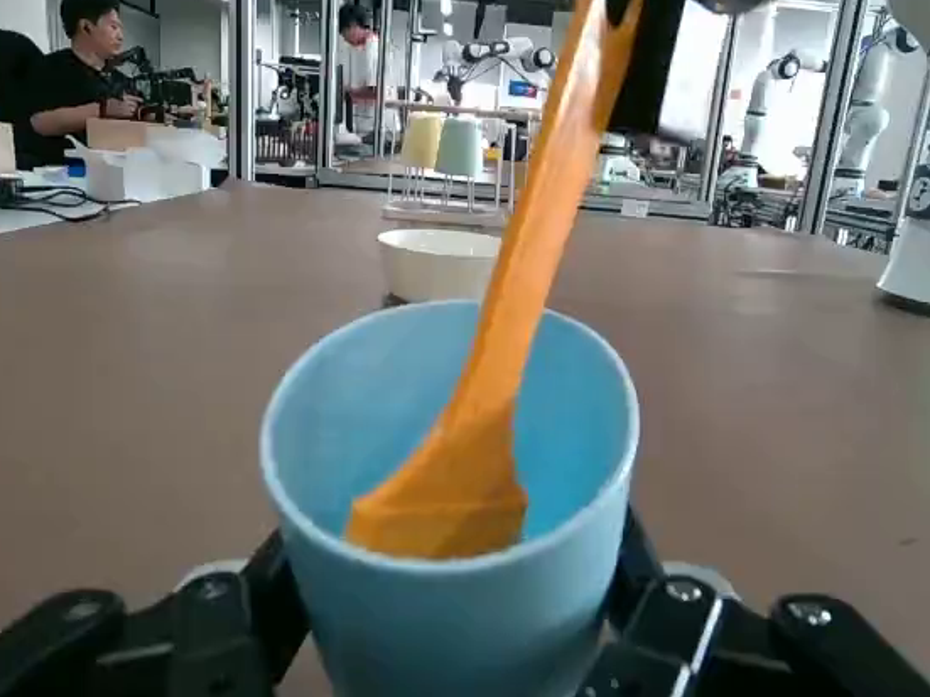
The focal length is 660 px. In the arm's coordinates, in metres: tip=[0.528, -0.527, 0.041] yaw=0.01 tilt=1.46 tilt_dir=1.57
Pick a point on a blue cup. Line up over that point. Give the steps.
Blue cup: at (503, 625)
Where the gripper would land: (469, 517)
Offset right in the picture ~ 0.007 m
Offset up in the picture ~ -0.059 m
Picture right, in the arm's axes = (cos(yaw), sin(yaw)) = (cos(0.01), sin(0.01)) = (1.000, 0.010)
Picture up, in the arm's axes = (-sin(yaw), cos(yaw)) = (-0.010, 1.000)
Move = offset right * picture right + offset up * picture up = 0.007 * (1.000, 0.010) + (-0.059) * (-0.010, 1.000) = (0.008, -0.059) m
New position = tip + move = (0.528, -0.527) + (0.008, -0.059) = (0.536, -0.586) m
Length of the move = sqrt(0.008**2 + (-0.059)**2) = 0.060 m
Lined up before moving (within 0.02 m)? 0.060 >= 0.02, so no
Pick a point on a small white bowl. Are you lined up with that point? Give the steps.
Small white bowl: at (431, 265)
Where the gripper would land: (469, 517)
Offset right in the picture ~ -0.052 m
Offset up in the picture ~ 0.350 m
Picture right, in the arm's axes = (cos(yaw), sin(yaw)) = (cos(0.01), sin(0.01)) = (1.000, 0.010)
Picture up, in the arm's axes = (-sin(yaw), cos(yaw)) = (-0.010, 1.000)
Move = offset right * picture right + offset up * picture up = -0.052 * (1.000, 0.010) + 0.350 * (-0.010, 1.000) = (-0.055, 0.349) m
New position = tip + move = (0.528, -0.527) + (-0.055, 0.349) = (0.473, -0.178) m
Length of the move = sqrt((-0.055)**2 + 0.349**2) = 0.353 m
Lined up (within 0.02 m)? 0.353 >= 0.02, so no
